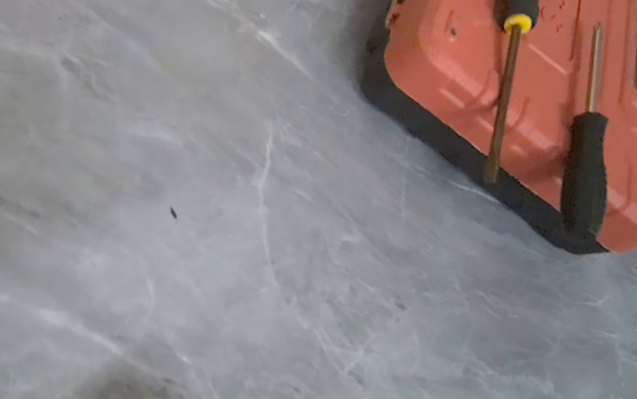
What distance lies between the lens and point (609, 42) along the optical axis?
1.391 ft

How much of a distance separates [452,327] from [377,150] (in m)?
0.10

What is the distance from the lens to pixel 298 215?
31.2 centimetres

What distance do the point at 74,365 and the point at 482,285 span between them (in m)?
0.25

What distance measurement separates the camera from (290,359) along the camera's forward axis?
11.05 inches

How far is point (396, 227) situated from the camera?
1.148 ft

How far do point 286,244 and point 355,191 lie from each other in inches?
2.42

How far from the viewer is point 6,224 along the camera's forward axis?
0.708ft

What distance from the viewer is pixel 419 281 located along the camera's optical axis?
346 millimetres

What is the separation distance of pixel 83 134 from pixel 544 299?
0.994ft

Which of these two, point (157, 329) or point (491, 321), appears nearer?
point (157, 329)

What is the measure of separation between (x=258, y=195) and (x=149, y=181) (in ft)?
0.20

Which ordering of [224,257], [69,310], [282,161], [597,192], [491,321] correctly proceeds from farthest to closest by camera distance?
[491,321] > [597,192] > [282,161] > [224,257] > [69,310]

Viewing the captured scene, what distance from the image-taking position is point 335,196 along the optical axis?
1.087 ft

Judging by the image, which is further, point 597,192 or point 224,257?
point 597,192

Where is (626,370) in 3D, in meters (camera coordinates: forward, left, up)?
(0.421, -0.182, -0.101)

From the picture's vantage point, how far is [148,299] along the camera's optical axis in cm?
24.5

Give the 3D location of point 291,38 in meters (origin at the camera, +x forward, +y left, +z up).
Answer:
(0.352, 0.020, 0.096)

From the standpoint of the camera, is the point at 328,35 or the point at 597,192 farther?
the point at 328,35

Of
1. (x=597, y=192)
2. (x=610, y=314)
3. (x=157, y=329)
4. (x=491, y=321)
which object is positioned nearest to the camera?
(x=157, y=329)

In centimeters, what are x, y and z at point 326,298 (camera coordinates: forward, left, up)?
(30.5, -0.1, -4.9)

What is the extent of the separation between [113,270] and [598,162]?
26.4cm

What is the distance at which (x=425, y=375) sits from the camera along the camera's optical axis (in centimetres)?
32.7
